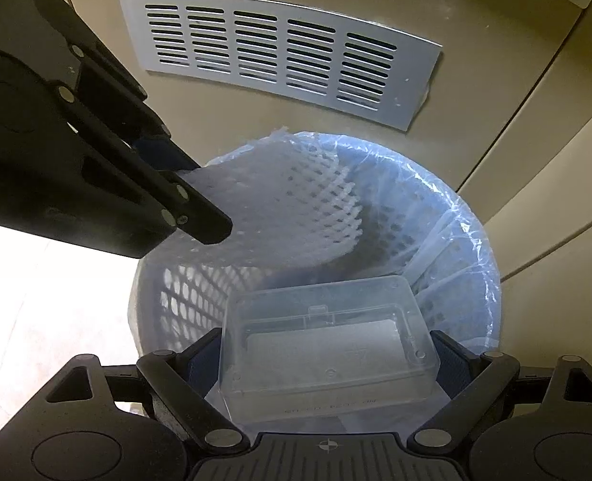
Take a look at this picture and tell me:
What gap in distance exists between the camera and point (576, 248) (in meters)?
0.148

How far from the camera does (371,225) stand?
12.16 inches

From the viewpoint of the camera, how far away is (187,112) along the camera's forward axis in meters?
0.302

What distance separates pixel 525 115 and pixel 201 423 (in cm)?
22.6

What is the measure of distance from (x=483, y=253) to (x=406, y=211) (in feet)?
0.234

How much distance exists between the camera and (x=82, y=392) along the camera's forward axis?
7.2 centimetres

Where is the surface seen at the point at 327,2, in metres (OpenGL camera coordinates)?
(0.015, 0.133, -0.167)

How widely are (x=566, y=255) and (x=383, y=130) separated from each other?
15.1 centimetres

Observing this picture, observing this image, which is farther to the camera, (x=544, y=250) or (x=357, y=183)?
(x=357, y=183)

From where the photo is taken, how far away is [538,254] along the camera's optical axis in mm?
188

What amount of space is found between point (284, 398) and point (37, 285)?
89.1 cm

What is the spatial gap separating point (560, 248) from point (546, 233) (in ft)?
0.073

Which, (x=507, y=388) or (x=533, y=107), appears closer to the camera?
(x=507, y=388)

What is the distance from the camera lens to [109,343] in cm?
67.2

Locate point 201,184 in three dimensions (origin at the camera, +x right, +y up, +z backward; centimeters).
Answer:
(-4.6, 2.7, -16.9)

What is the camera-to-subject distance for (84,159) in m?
0.076

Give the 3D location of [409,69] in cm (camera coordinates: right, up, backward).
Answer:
(6.5, 10.2, -18.7)

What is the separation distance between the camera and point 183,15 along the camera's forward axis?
203mm

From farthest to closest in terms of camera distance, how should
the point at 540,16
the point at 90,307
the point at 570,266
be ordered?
the point at 90,307 → the point at 570,266 → the point at 540,16

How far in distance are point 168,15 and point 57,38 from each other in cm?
14.1

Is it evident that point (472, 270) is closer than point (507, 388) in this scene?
No

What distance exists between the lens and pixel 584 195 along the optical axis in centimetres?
15.0

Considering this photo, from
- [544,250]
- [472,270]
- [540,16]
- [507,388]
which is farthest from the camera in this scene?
[472,270]
